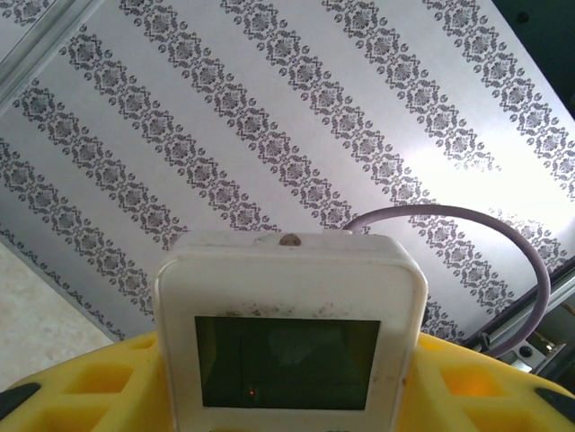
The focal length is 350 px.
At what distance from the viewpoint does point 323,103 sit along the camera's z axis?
0.661m

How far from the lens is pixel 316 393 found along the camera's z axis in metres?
0.079

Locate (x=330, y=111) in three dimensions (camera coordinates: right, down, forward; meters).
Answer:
(0.091, -0.202, 0.664)

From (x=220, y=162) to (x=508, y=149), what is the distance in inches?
22.00

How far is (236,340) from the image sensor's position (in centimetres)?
7.4

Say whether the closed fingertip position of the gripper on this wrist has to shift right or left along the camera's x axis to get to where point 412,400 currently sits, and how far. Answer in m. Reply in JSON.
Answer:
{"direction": "right", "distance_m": 0.021}

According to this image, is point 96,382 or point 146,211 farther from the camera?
point 146,211

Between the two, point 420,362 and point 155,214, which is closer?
point 420,362

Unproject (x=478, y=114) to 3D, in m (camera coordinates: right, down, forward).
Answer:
(0.375, -0.198, 0.667)

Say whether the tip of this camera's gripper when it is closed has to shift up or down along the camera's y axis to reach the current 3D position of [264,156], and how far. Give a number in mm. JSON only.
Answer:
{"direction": "up", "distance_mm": 155}

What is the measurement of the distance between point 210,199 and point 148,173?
12.9 centimetres

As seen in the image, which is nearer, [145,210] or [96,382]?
[96,382]

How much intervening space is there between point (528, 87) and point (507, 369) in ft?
2.544

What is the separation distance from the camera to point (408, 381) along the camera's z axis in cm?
7.4

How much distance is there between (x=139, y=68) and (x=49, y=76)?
16.8 centimetres

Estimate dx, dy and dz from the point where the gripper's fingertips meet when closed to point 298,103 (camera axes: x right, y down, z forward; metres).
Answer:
(0.031, -0.249, 0.567)

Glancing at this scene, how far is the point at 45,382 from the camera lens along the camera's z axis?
6.4 centimetres

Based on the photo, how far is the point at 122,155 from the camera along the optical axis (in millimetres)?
676

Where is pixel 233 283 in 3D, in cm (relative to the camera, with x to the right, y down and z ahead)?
(-0.9, 1.3, 6.9)

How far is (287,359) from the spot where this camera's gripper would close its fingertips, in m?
0.019

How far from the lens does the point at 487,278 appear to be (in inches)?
29.19

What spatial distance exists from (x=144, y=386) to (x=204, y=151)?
2.117ft

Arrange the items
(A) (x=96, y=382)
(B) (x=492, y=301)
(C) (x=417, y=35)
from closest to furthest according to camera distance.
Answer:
1. (A) (x=96, y=382)
2. (C) (x=417, y=35)
3. (B) (x=492, y=301)

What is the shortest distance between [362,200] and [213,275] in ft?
2.149

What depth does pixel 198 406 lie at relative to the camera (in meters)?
0.061

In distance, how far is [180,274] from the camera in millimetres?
68

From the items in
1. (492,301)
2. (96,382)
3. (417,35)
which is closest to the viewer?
(96,382)
